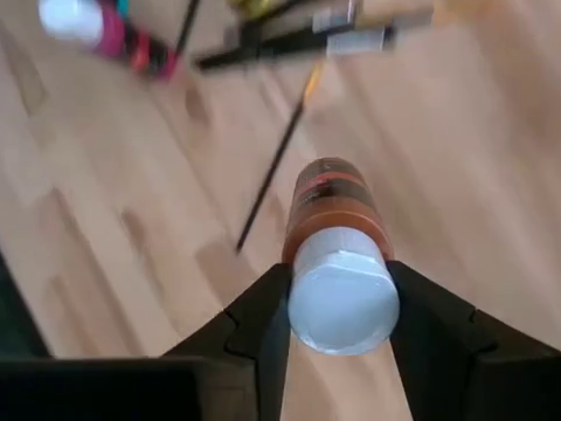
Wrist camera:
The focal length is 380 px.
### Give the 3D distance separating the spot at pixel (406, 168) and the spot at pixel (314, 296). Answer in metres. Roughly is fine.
~0.21m

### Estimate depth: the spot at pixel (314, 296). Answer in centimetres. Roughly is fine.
~8cm

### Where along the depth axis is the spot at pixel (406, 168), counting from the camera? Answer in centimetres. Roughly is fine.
~27cm

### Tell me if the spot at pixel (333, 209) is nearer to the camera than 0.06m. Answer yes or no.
no

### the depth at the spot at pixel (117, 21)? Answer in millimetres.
~255mm

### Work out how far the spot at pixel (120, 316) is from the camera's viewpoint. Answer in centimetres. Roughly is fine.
~35cm

